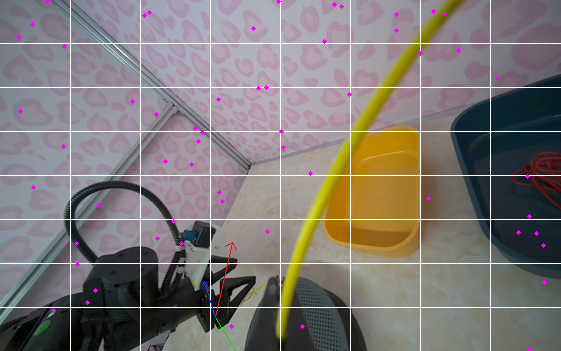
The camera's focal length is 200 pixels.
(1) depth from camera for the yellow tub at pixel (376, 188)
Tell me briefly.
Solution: Approximately 43 centimeters.
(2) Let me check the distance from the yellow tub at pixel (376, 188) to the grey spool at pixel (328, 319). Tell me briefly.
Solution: They're about 26 centimeters apart.
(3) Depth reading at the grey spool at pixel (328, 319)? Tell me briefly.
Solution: Depth: 29 centimeters.
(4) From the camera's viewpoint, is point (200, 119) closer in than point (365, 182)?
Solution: no
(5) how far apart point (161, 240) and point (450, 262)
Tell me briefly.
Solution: I get 82 centimeters.
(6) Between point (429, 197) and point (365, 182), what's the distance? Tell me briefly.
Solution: I get 13 centimeters.
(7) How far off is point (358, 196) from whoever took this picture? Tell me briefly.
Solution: That's 44 centimeters.
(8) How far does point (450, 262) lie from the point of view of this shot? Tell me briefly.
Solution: Depth: 29 centimeters.
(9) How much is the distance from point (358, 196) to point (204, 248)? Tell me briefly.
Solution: I get 33 centimeters.
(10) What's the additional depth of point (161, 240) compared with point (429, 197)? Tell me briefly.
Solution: Estimated 38 centimeters.
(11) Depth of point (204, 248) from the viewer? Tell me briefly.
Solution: Around 30 centimeters.
